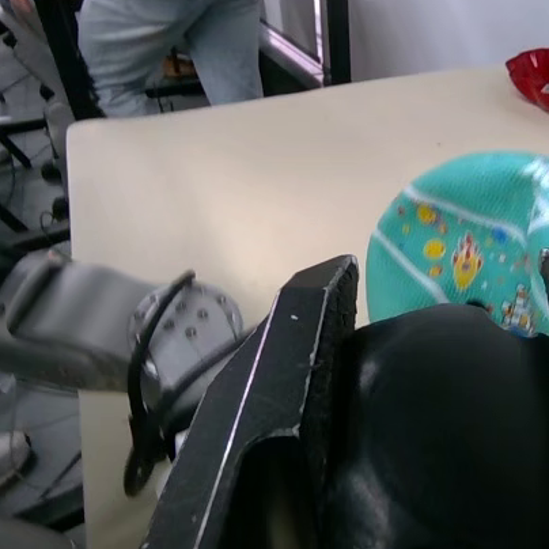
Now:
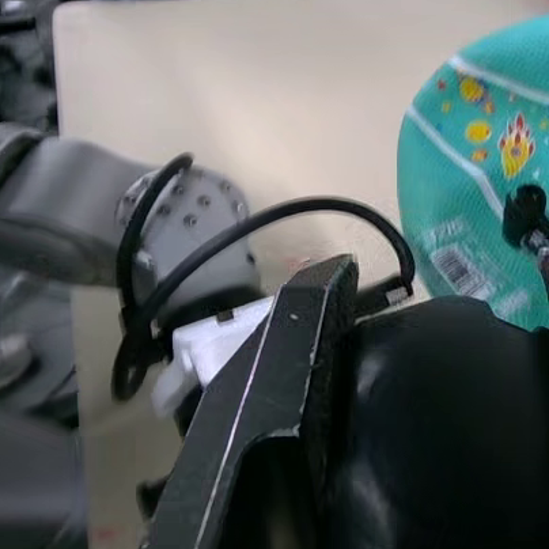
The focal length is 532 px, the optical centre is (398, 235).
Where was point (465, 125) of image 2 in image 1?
[423, 244]
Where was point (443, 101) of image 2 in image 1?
[403, 224]
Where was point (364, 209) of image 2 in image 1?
hidden
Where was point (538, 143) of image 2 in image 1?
[485, 258]
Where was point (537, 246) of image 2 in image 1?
hidden
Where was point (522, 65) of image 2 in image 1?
[466, 195]
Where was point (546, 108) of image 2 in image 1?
[489, 229]
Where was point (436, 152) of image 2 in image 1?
[399, 269]
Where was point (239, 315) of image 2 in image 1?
hidden
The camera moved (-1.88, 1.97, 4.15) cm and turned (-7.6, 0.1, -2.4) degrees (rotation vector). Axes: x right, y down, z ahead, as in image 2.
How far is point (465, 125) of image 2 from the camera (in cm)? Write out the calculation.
Match in image 1: (423, 244)
Lens distortion: small
Corrected for the turn = (423, 244) rotated by (7.6, -0.1, 2.4) degrees = (423, 174)
Parallax in y = 174 - 125 = 49 px
Pixels from centre = 174 - 235 = -61 px
Depth = (focal length * move down - pixels from centre * move ahead) / parallax = (532 * 1.97 - (-61) * 4.15) / 49 = (1048.04 - (-253.15)) / 49 = 1301.19 / 49 = 26.6 cm
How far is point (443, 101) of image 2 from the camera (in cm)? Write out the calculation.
Match in image 1: (403, 224)
Lens distortion: small
Corrected for the turn = (403, 224) rotated by (7.6, -0.1, 2.4) degrees = (404, 153)
Parallax in y = 153 - 101 = 52 px
Pixels from centre = 153 - 235 = -82 px
Depth = (focal length * move down - pixels from centre * move ahead) / parallax = (532 * 1.97 - (-82) * 4.15) / 52 = (1048.04 - (-340.3)) / 52 = 1388.34 / 52 = 26.7 cm
